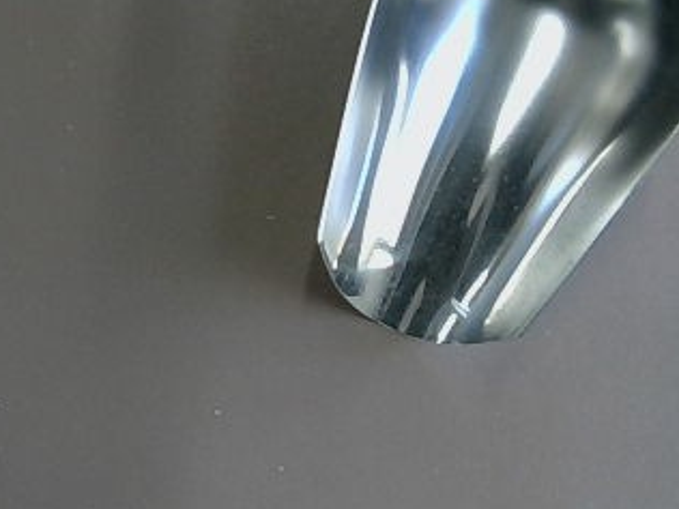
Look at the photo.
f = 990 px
[INFO] depth reading for the point at column 632, row 65: 30.3 cm
[INFO] distance the point at column 574, row 91 to the point at column 632, row 65: 1.8 cm
[INFO] depth of the point at column 551, row 48: 31.0 cm
[INFO] the point at column 450, row 477 distance to camera: 31.3 cm
